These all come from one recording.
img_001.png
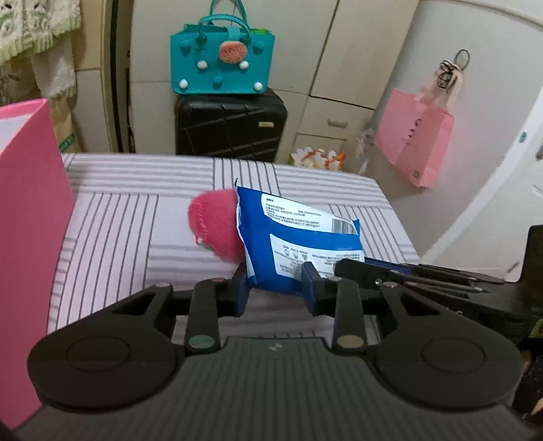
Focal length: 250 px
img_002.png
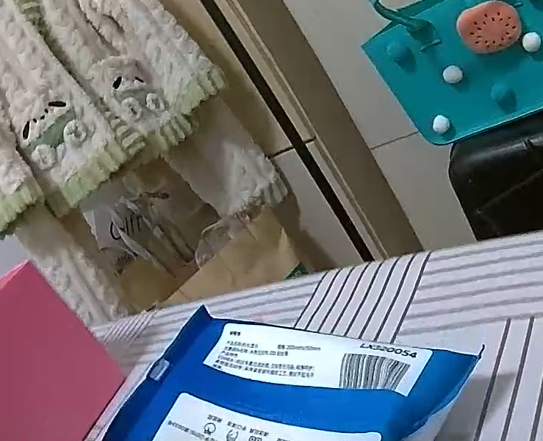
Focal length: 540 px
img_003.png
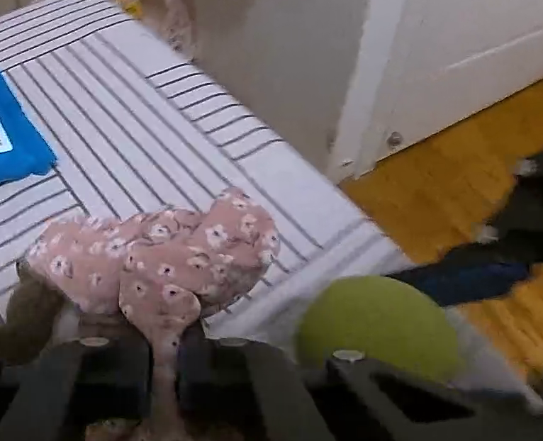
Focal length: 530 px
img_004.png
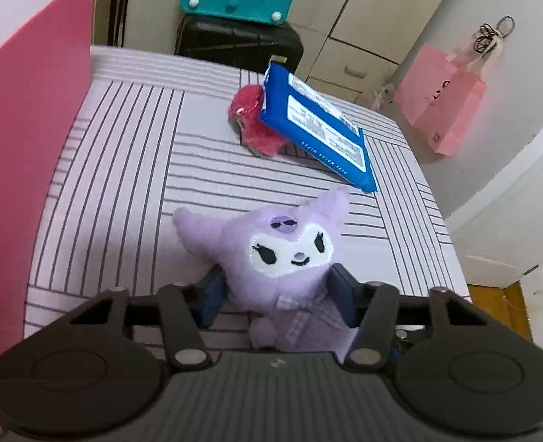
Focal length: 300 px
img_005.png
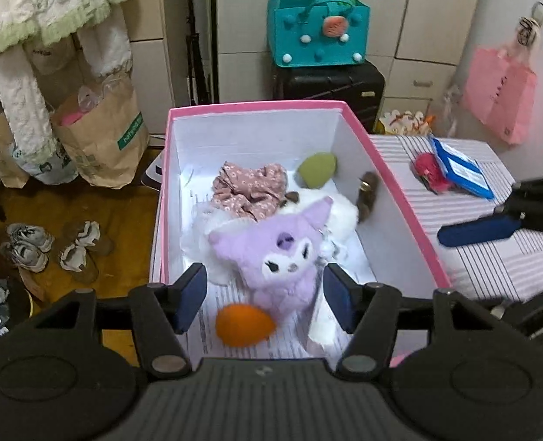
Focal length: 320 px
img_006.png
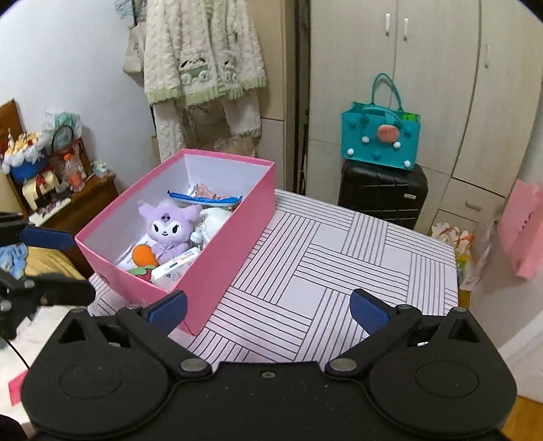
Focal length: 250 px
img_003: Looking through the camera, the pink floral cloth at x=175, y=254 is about 5.8 in away.
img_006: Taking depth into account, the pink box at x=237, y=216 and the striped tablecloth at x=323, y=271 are 6.2 in apart.
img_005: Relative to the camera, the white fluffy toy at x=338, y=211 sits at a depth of 12.2 in.
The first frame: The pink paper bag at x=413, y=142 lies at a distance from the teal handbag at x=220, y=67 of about 25.8 in.
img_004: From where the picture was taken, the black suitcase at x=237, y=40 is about 26.4 in away.
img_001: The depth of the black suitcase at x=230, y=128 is 29.3 in.
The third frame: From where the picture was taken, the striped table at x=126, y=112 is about 10.3 in away.
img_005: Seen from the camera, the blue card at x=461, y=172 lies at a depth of 16.2 in.
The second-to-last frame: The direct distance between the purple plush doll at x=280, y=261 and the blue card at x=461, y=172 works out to 12.8 in.
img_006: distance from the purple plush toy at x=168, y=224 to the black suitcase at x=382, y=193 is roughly 31.9 in
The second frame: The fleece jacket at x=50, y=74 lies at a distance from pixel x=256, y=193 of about 21.8 in.
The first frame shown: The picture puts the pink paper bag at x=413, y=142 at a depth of 29.0 in.
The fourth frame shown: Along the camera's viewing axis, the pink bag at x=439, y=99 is 29.1 in out.
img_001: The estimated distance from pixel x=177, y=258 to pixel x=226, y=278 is 1.7 in.
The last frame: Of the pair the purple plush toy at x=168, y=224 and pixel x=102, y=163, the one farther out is pixel x=102, y=163.
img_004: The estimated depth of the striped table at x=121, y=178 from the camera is 7.1 in.
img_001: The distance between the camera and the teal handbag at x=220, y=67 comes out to 25.2 in.
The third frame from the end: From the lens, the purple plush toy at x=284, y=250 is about 6.1 in away.
